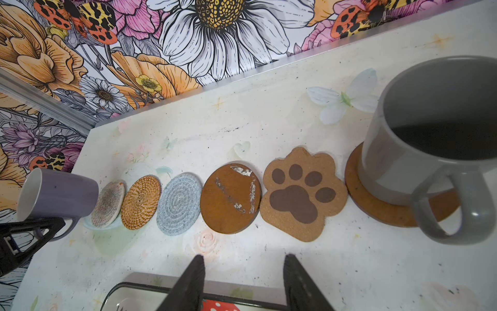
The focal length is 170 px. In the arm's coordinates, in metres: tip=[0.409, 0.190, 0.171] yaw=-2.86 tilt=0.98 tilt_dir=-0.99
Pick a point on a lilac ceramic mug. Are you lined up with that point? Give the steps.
Lilac ceramic mug: at (57, 192)
Going straight down, the gripper lands at: (291, 258)
Gap right in the picture ≈ -0.361 m
Gap up in the picture ≈ 0.097 m
Picture right, in the arm's axes = (cos(yaw), sin(yaw)) = (cos(-2.86), sin(-2.86)) = (-0.961, -0.278)
Picture up, in the arm's axes = (-sin(yaw), cos(yaw)) = (0.278, -0.961)
Move = gap right * picture right + gap up * picture up = -0.361 * (-0.961, -0.278) + 0.097 * (0.278, -0.961) = (0.374, 0.007) m
New position = tip + move = (0.409, 0.190) + (0.374, 0.007) = (0.783, 0.197) m
Distance to move = sqrt(0.374^2 + 0.007^2) = 0.374 m
Lined up (within 0.02 m)? 0.374 >= 0.02, so no
